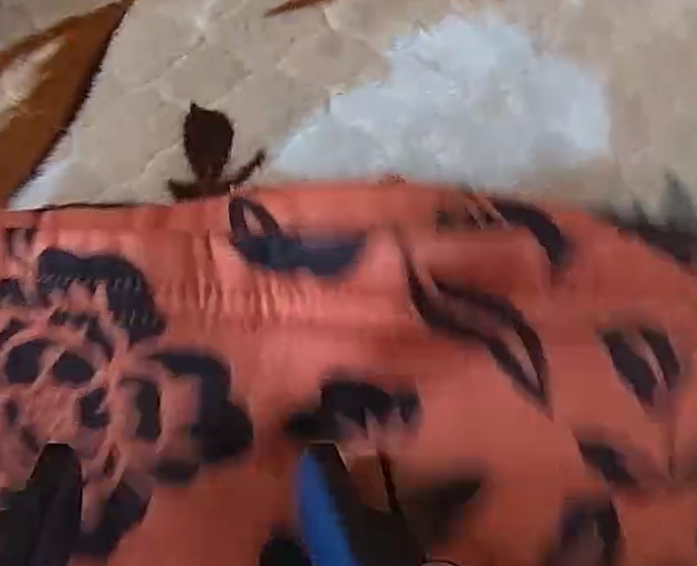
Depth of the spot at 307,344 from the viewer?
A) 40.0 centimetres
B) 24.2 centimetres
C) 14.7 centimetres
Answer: C) 14.7 centimetres
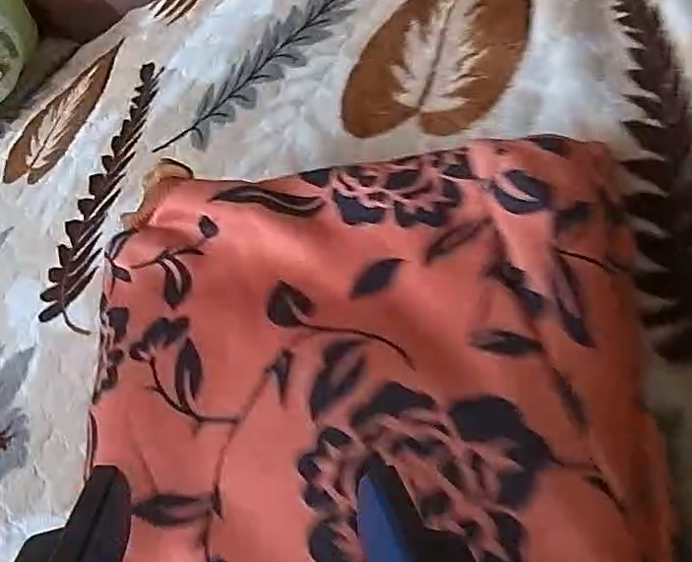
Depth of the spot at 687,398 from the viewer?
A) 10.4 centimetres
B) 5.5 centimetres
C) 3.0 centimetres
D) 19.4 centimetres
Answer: D) 19.4 centimetres
